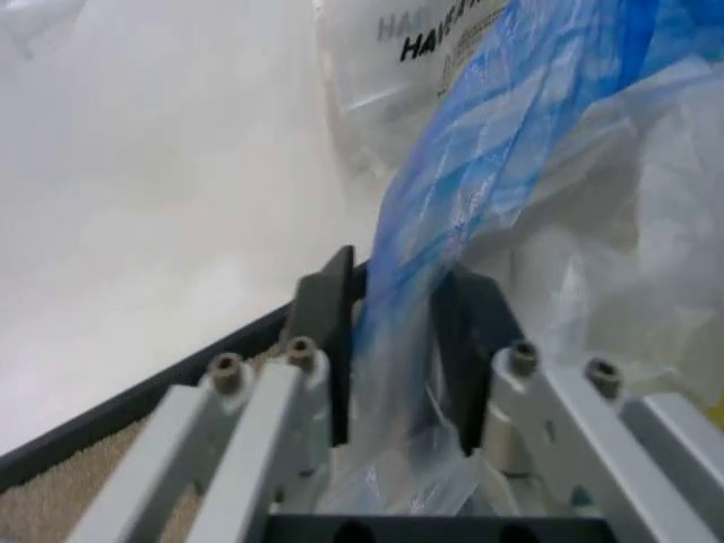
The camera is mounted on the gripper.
The range from the camera to the point at column 293, row 197 is 39.8 centimeters.
The point at column 128, row 98 has a depth from the camera of 27.7 centimeters.
The difference in camera distance, the point at column 345, row 184 minus the point at column 281, row 37, is 11.8 centimeters.
Of the point at column 18, row 189 and the point at column 29, row 423, the one in front from the camera's view is the point at column 18, row 189.
